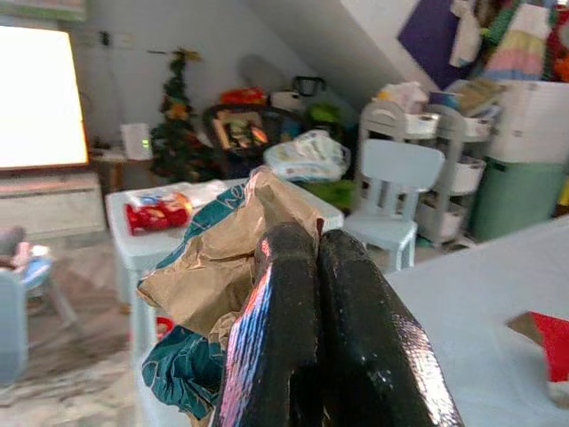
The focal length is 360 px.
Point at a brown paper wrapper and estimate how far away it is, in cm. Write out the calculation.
Pixel: (206, 285)
Endpoints: (171, 318), (299, 192)
Size in the image = √((299 - 171)² + (318 - 192)²) = 180 px
Actual size ≈ 5.5 cm
Depth = focal length · actual size / size in the image = 360 · 5.5 / 180 = 11.0 cm
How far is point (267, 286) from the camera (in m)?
0.065
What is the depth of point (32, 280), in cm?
100.0
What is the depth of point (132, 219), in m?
0.974
